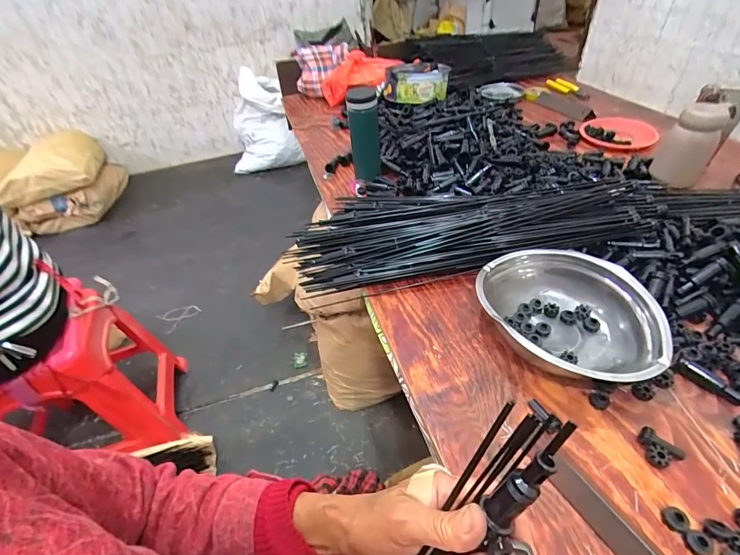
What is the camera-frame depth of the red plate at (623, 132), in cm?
88.1
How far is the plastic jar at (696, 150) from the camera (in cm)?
68.0
